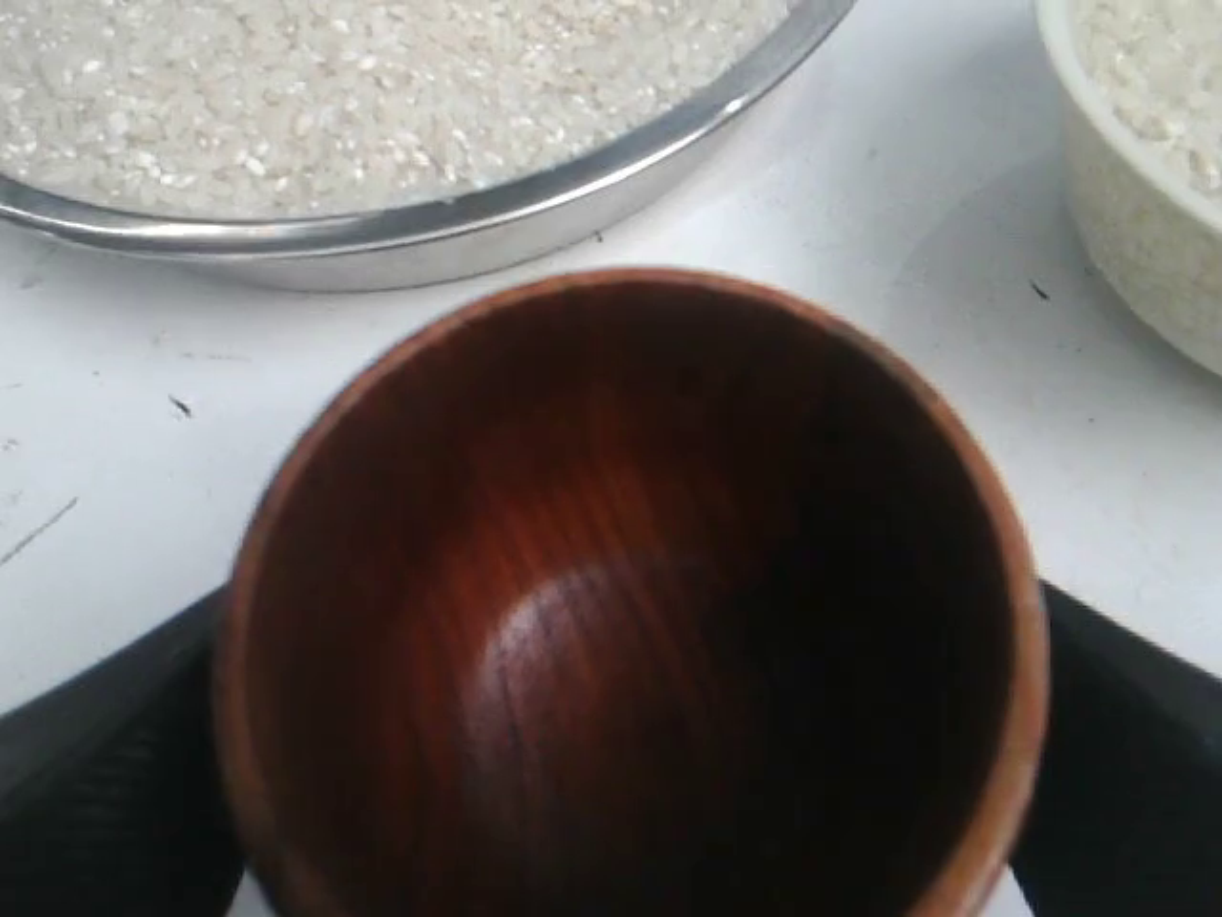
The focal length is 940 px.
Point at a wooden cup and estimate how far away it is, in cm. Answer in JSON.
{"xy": [631, 612], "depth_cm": 12.7}
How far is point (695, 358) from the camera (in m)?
0.102
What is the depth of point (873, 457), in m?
0.095
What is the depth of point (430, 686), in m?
0.113
